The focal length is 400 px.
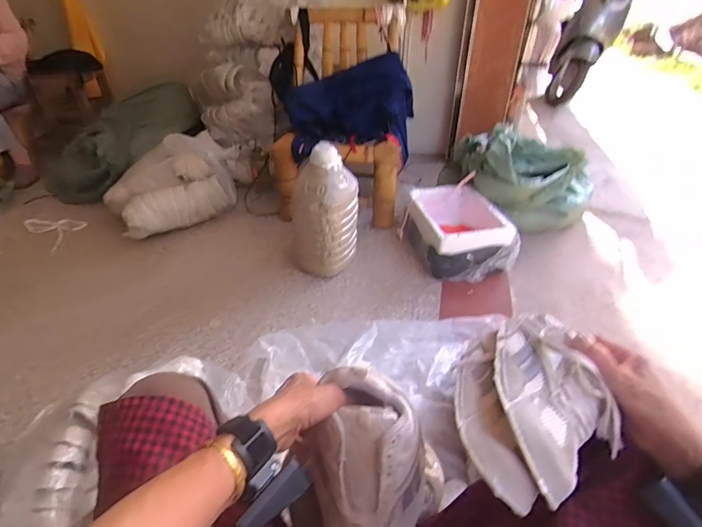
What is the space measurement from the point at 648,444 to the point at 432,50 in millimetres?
1761

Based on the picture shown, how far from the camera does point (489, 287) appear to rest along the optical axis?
1.27m

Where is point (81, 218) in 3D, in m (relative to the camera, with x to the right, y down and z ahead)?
(-1.063, -0.178, 1.576)

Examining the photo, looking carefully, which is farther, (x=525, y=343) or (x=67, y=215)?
(x=67, y=215)

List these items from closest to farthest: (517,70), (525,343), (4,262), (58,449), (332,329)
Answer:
(525,343), (58,449), (332,329), (4,262), (517,70)

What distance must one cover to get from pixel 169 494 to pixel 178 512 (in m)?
0.01

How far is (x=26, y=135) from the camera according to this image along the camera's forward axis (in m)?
1.98

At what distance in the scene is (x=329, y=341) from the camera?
1082mm

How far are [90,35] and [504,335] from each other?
261.1 cm

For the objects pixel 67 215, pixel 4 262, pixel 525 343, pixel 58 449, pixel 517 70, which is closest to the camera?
pixel 525 343

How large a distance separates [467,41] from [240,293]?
1.35m

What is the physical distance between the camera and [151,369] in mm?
849

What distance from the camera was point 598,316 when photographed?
47.57 inches

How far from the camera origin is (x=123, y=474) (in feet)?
1.23

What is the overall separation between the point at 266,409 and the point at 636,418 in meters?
0.35

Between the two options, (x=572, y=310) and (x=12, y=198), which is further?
(x=12, y=198)

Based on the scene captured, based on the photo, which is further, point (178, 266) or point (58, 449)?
point (178, 266)

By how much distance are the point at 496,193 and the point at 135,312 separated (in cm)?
123.5

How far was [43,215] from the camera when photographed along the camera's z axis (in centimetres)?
158.5

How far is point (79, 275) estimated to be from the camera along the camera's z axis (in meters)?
1.32

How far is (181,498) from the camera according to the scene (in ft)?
0.93

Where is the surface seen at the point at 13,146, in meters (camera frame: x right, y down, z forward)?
(-1.556, -0.539, 1.843)

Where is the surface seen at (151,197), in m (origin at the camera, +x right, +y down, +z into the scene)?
(-0.682, -0.227, 1.365)
